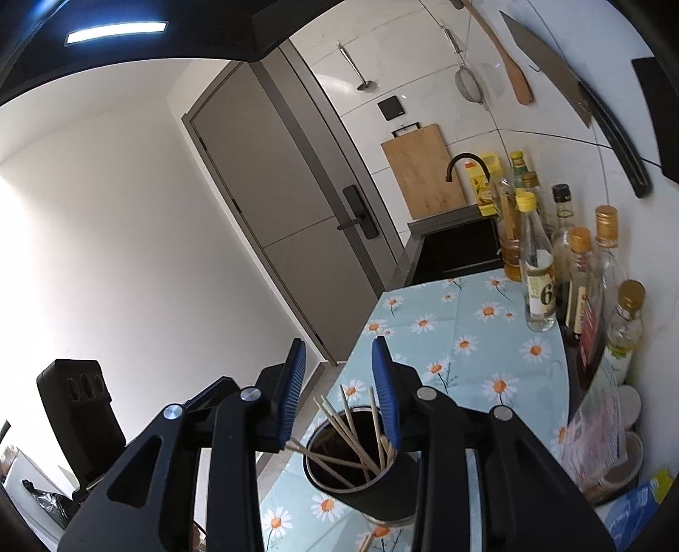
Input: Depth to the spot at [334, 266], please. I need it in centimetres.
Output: Its depth is about 150.2cm.
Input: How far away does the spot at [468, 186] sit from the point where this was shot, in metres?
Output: Roughly 0.924m from the viewpoint.
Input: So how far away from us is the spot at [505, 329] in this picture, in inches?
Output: It's 16.9in away.
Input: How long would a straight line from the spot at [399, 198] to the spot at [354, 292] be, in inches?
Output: Roughly 25.6in.
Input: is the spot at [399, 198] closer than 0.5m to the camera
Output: No
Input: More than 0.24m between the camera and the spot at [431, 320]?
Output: Yes
